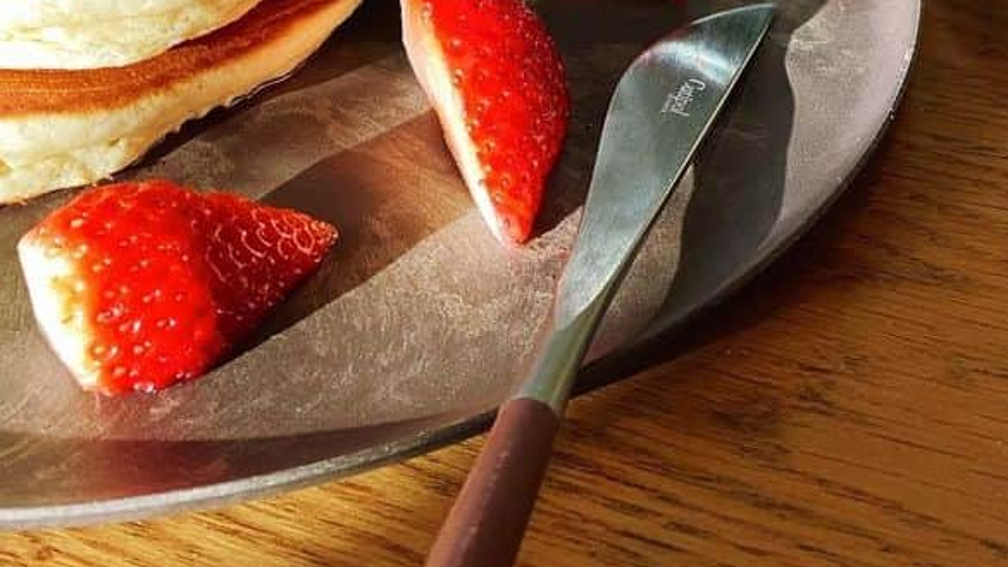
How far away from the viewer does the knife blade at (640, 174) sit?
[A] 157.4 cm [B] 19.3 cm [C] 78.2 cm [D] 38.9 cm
[D] 38.9 cm
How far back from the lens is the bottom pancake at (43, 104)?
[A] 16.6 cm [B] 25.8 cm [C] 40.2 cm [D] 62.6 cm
[C] 40.2 cm
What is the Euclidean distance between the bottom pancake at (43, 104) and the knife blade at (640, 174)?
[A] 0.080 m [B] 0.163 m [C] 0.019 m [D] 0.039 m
[A] 0.080 m
